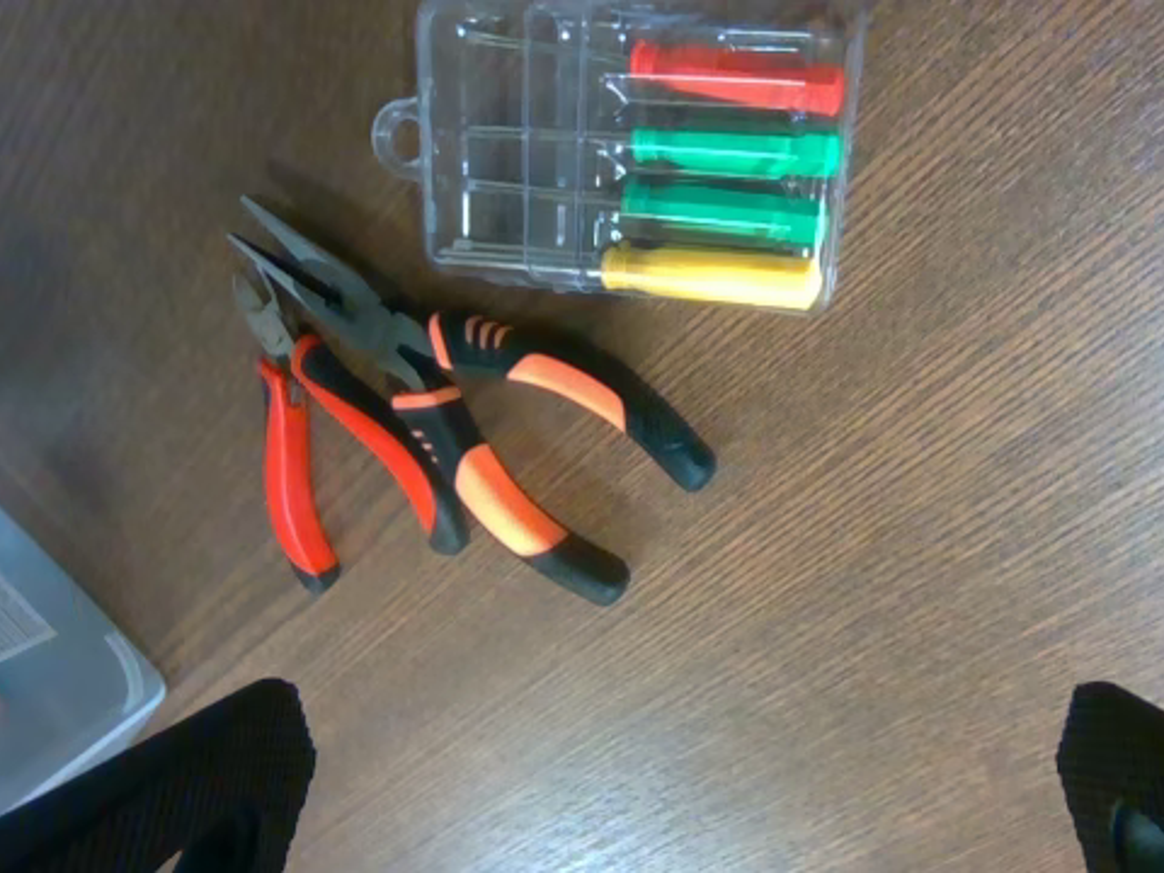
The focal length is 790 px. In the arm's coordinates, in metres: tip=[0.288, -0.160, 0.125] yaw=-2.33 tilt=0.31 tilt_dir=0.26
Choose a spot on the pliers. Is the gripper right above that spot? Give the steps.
Pliers: at (437, 347)
Spot straight below the gripper: (810, 435)
Gap right in the picture ≈ -0.107 m
Gap up in the picture ≈ 0.021 m
Picture right, in the arm's axes = (cos(yaw), sin(yaw)) = (cos(-2.33), sin(-2.33)) = (-0.688, -0.725)
Picture up, in the arm's axes = (-sin(yaw), cos(yaw)) = (0.725, -0.688)
Move = gap right × picture right + gap up × picture up = -0.107 × (-0.688, -0.725) + 0.021 × (0.725, -0.688) = (0.089, 0.063) m
Goal = tip + move = (0.288, -0.160) + (0.089, 0.063) = (0.377, -0.097) m
Distance to move = √(0.089² + 0.063²) = 0.109 m
Lined up (within 0.02 m)? 0.109 ≥ 0.02, so no
